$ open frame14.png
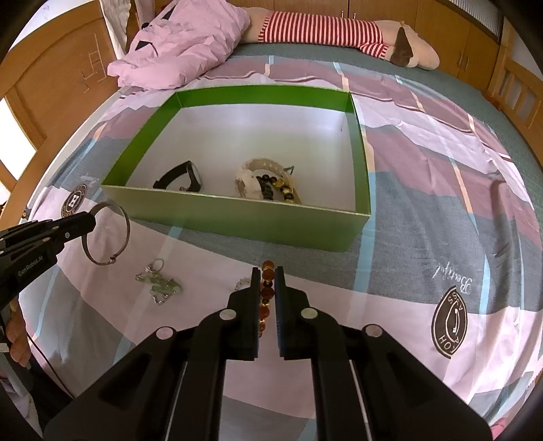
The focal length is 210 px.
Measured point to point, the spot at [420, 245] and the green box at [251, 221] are 190 mm apart.
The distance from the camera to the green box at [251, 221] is 178 mm.
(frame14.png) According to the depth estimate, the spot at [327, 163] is 261 mm from the camera.
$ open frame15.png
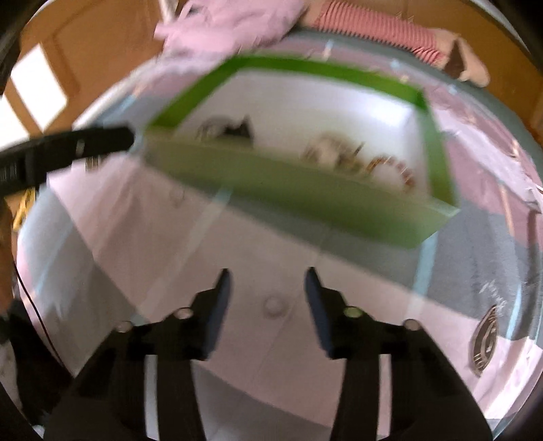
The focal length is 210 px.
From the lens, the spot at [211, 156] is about 157 mm away.
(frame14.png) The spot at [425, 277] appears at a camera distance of 173 mm.
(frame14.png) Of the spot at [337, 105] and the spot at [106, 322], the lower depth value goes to the spot at [106, 322].
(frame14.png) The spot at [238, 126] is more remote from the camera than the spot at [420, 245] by 122 mm.
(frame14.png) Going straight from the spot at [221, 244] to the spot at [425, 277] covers 227 mm.
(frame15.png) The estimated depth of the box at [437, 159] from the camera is 136 mm.
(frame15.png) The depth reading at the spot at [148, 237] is 191 mm.
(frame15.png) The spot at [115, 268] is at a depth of 177 mm.
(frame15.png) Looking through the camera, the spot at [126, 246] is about 188 mm away.
